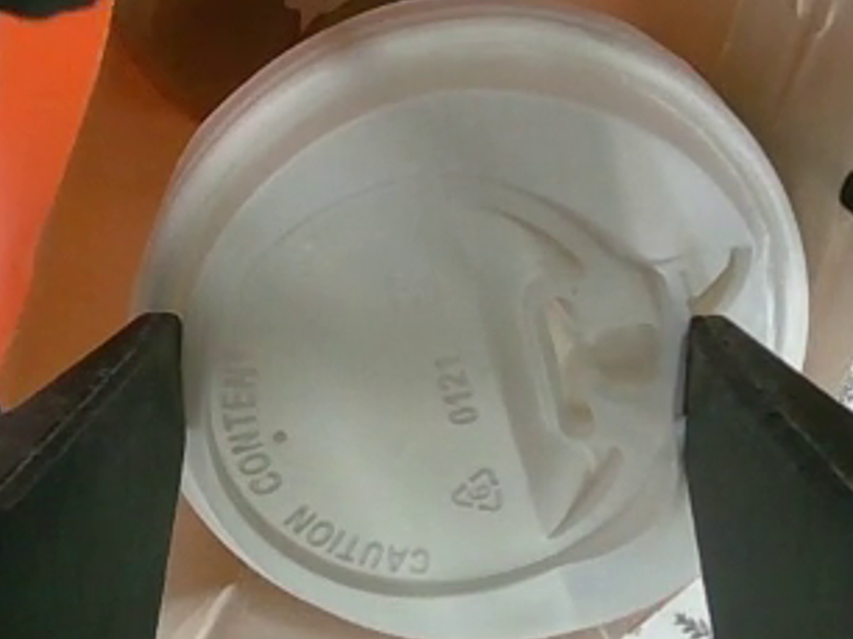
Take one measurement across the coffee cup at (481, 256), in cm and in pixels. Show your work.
Physical span ≈ 8.1 cm
Opposite edges: (343, 618), (574, 13)
Span in the image = √((574 - 343)² + (618 - 13)²) = 648 px
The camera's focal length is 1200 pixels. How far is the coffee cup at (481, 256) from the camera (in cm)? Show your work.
Distance = focal length × physical span / span in the image = 1200 × 8.1 / 648 = 15.0 cm
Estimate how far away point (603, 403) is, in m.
0.148
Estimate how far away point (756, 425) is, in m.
0.112
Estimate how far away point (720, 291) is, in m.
0.145
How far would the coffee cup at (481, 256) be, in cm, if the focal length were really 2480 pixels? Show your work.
Distance = focal length × physical span / span in the image = 2480 × 8.1 / 648 = 31.0 cm
